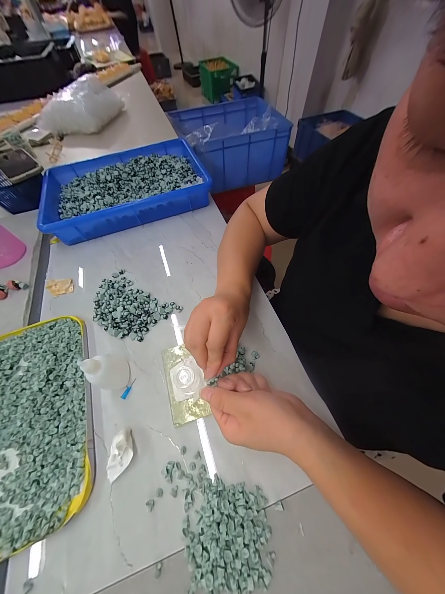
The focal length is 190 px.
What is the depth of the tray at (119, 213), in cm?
48.4
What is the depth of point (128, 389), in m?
0.283
